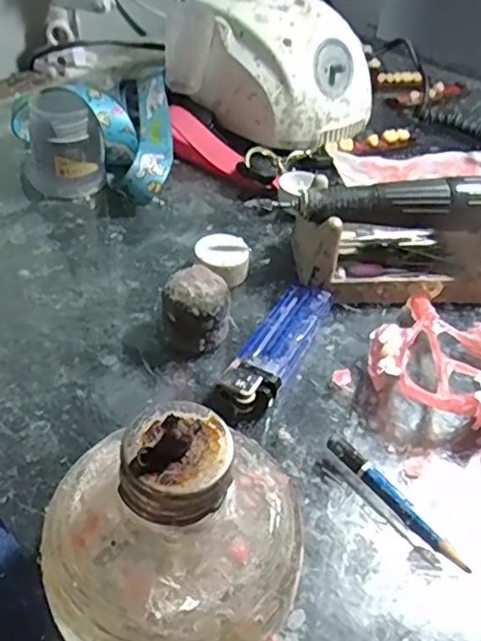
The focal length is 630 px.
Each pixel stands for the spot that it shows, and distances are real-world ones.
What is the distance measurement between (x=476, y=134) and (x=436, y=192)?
19.2cm

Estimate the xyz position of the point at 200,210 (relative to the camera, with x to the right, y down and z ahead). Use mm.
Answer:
(-24, -67, 382)

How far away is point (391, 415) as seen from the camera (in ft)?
0.90

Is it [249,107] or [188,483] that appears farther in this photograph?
[249,107]

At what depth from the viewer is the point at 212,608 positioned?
0.17 m

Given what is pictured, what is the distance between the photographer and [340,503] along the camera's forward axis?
240 mm

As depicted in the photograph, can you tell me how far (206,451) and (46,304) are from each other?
0.18 meters

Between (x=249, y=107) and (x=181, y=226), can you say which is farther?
(x=249, y=107)

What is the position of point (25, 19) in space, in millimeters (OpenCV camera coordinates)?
(-174, -244, 510)

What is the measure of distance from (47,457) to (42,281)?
0.352ft

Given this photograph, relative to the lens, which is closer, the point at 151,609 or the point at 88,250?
the point at 151,609

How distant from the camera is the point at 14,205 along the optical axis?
370 millimetres

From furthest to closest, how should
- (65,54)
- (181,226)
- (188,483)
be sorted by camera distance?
(65,54)
(181,226)
(188,483)

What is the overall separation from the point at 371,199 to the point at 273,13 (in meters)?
0.18

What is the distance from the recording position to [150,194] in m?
0.36

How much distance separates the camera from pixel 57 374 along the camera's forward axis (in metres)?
0.28

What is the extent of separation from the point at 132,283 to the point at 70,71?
271 millimetres

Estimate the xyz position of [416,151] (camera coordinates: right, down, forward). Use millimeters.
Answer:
(130, -124, 460)

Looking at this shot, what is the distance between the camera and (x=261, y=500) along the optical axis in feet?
0.61

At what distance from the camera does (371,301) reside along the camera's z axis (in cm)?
32.5

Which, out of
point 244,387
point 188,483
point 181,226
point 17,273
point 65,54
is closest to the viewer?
point 188,483

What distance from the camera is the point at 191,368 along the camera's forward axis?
28.5cm

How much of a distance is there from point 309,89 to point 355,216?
0.463 feet
